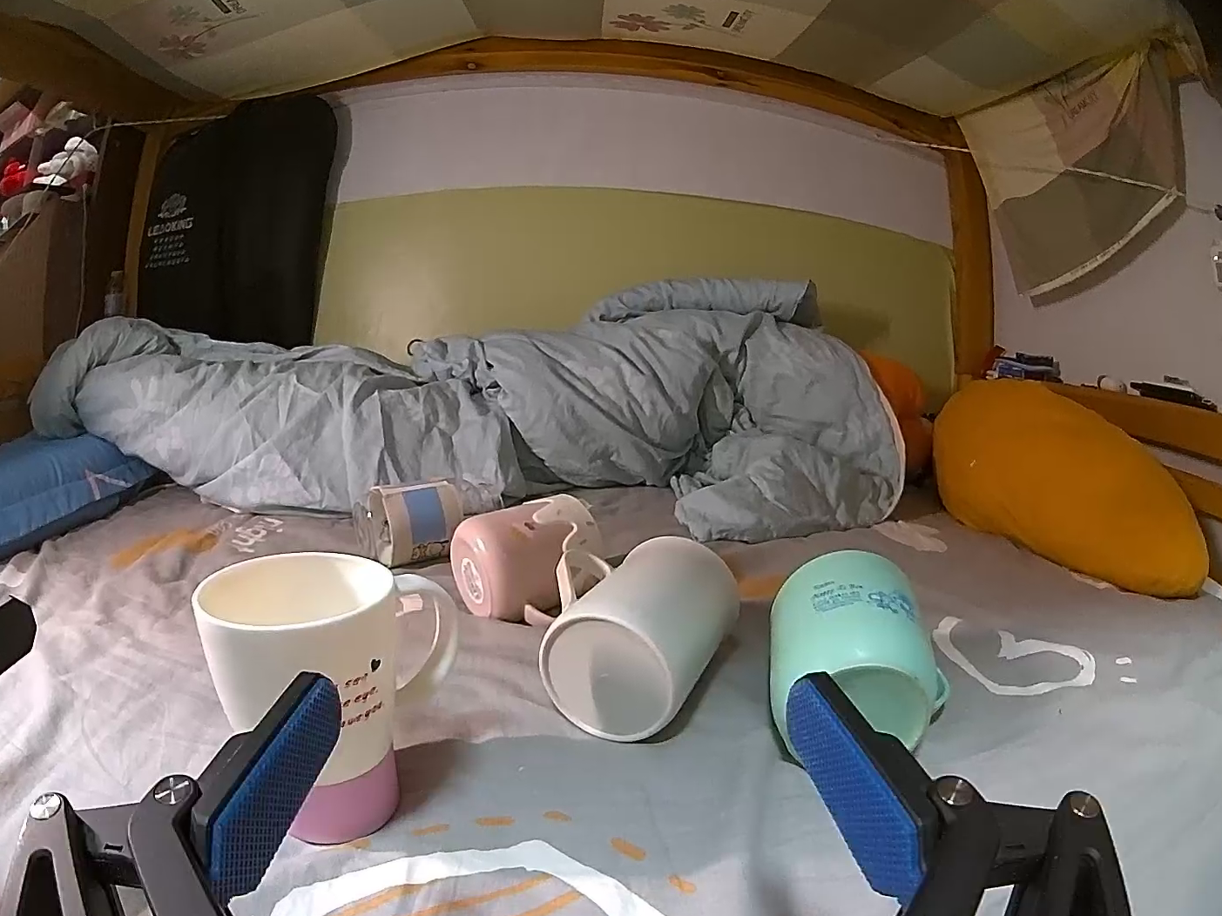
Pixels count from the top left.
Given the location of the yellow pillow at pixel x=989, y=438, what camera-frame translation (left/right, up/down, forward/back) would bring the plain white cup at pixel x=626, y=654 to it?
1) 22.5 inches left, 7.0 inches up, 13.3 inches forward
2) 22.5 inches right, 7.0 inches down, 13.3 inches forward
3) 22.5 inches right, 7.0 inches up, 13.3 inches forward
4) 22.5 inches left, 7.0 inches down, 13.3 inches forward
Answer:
3
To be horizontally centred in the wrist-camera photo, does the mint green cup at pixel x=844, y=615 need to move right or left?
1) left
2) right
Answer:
1
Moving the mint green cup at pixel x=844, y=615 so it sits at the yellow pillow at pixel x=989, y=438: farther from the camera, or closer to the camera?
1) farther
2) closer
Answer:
1
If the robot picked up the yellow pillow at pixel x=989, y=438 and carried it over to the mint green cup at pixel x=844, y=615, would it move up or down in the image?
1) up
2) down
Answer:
2
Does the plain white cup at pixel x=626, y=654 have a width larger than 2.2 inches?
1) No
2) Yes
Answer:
2
